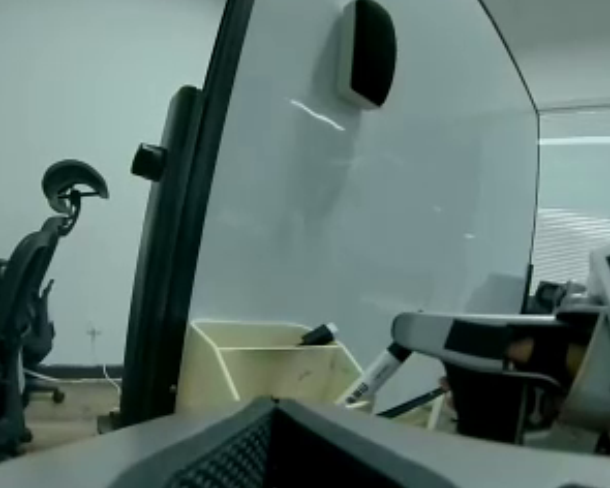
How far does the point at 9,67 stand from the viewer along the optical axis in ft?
3.75

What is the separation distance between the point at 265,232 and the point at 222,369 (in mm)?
123

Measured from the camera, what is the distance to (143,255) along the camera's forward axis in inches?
7.78

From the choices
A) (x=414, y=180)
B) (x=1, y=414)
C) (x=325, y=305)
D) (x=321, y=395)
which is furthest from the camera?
(x=1, y=414)

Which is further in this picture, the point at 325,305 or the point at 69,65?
the point at 69,65

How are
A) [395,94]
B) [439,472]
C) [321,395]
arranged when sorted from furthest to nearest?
[395,94] > [321,395] > [439,472]

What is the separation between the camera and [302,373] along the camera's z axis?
23.5cm

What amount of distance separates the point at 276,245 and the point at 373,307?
0.17m

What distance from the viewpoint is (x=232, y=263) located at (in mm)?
242

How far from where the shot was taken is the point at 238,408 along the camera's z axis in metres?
0.10

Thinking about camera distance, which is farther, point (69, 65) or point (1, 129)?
point (69, 65)

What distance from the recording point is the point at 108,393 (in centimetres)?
158.4

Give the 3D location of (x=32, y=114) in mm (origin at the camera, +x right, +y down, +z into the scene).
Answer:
(-1499, -737, 1287)

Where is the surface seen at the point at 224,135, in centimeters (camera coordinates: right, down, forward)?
(-6.1, -8.4, 22.6)

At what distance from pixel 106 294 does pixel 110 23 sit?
1740mm

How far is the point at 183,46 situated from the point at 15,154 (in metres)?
1.29

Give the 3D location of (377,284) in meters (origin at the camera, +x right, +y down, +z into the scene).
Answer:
(0.087, 0.048, 0.372)

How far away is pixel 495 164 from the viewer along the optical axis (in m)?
0.64

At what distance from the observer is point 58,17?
1271 millimetres

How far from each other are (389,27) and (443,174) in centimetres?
24.4

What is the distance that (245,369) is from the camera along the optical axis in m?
0.20

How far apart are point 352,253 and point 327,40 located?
0.22 m

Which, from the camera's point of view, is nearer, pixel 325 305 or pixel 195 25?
pixel 325 305
